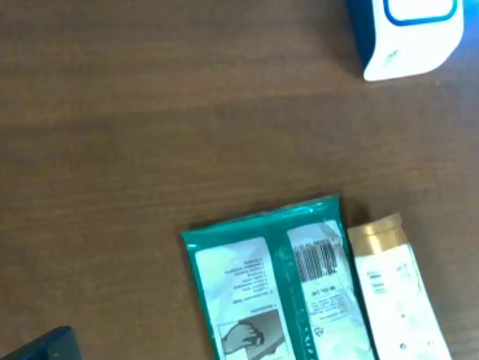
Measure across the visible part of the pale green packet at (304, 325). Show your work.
Real size ≈ 12.9 cm
Edge pixels: (215, 348), (361, 312)
Size in pixels = sqrt((361 - 215)^2 + (348 - 312)^2) = 150 px
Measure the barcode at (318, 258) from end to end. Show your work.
Real size ≈ 3.5 cm
Edge pixels: (297, 265), (334, 254)
Size in pixels = sqrt((334 - 297)^2 + (265 - 254)^2) = 39 px
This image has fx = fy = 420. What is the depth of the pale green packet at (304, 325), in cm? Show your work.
Distance from the camera = focal length * real size / size in pixels = 420 * 12.9 / 150 = 36.1 cm
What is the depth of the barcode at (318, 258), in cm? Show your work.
Distance from the camera = focal length * real size / size in pixels = 420 * 3.5 / 39 = 37.7 cm
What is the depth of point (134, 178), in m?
0.364
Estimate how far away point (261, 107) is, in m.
0.398
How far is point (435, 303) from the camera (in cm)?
40.3
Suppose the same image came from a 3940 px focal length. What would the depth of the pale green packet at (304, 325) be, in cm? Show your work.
Distance from the camera = focal length * real size / size in pixels = 3940 * 12.9 / 150 = 338.8 cm
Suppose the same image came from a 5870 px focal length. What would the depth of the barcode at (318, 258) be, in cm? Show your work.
Distance from the camera = focal length * real size / size in pixels = 5870 * 3.5 / 39 = 526.8 cm
